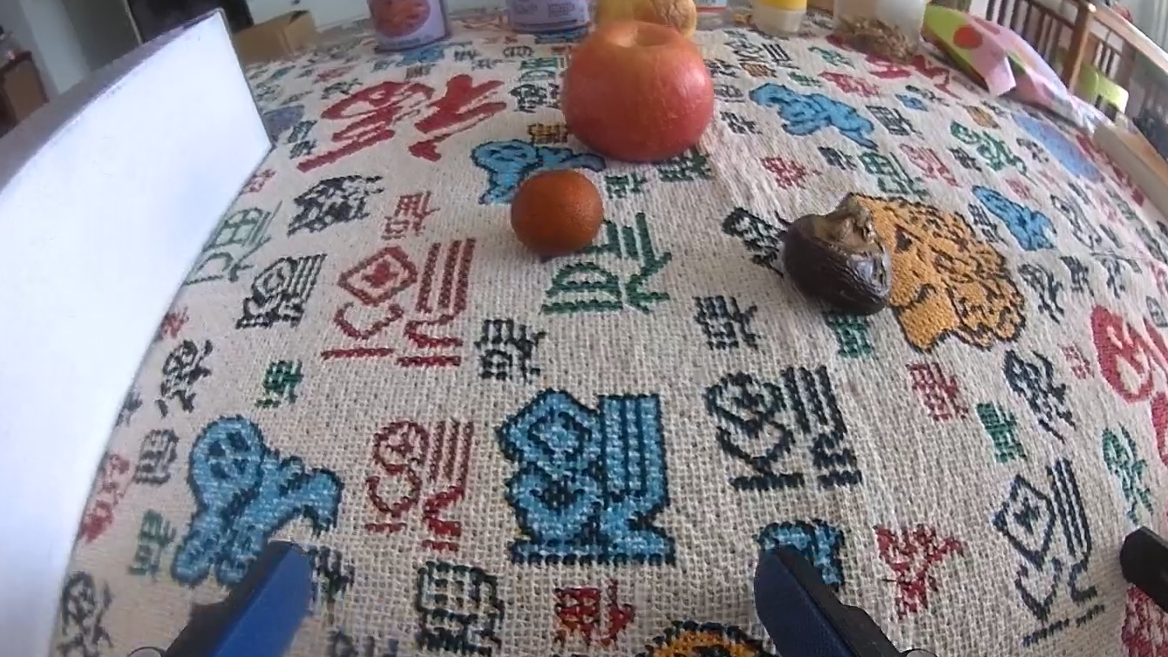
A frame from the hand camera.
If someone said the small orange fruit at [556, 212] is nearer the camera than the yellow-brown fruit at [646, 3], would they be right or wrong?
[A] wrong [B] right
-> B
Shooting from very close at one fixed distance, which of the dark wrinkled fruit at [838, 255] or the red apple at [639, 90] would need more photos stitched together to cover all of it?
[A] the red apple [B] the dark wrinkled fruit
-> A
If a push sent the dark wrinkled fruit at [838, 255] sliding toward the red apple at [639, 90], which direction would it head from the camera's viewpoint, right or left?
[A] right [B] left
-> B
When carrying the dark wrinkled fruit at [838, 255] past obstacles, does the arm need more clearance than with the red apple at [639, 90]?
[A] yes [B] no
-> B
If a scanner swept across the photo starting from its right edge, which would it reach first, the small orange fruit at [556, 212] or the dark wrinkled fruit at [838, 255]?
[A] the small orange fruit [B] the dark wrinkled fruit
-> B
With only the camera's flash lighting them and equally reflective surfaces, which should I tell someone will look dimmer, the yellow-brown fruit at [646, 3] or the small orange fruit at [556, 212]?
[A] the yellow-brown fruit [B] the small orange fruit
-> A
